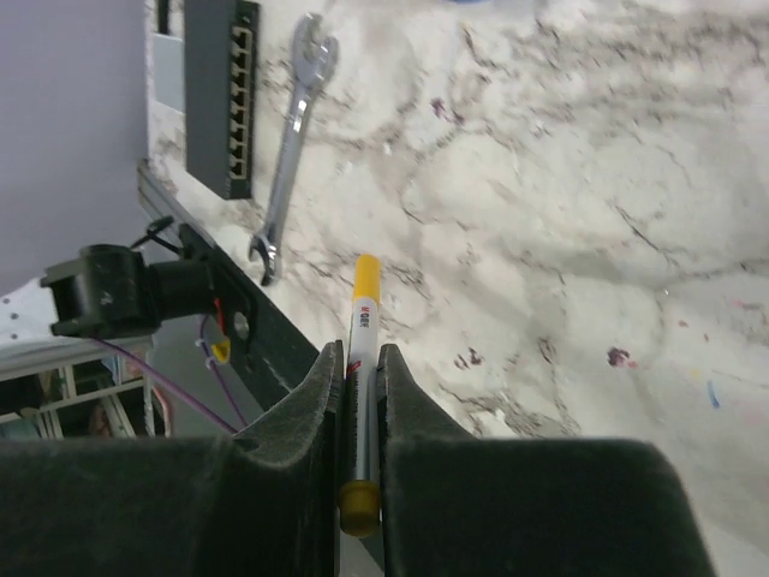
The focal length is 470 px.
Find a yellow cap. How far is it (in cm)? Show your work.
Pixel: (358, 495)
Opposite edges: (359, 480), (359, 536)
Span in pixels = 536 - 480 = 56 px
True span ≈ 1.0 cm
Depth = focal length × true span / span in pixels = 470 × 1.0 / 56 = 8.4 cm
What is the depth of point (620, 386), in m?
0.20
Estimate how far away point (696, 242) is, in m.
0.17
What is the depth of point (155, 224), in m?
0.52
